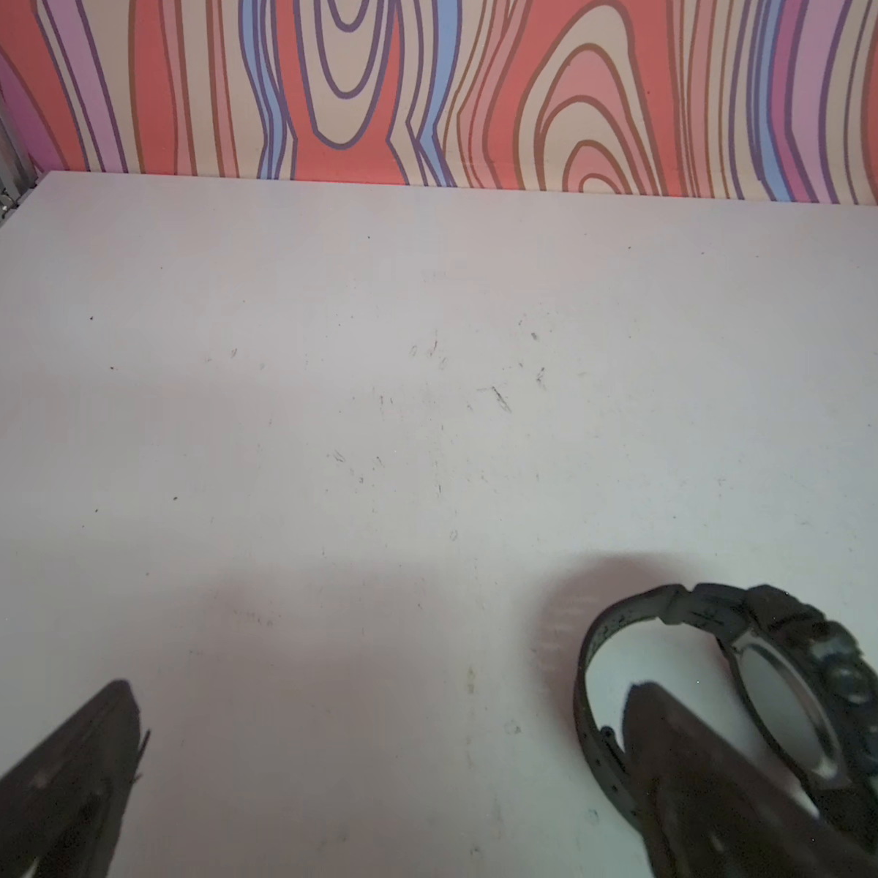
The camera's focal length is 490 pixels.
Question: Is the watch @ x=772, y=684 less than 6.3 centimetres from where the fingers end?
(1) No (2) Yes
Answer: 1

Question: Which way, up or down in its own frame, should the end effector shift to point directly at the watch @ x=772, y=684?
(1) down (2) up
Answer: 1

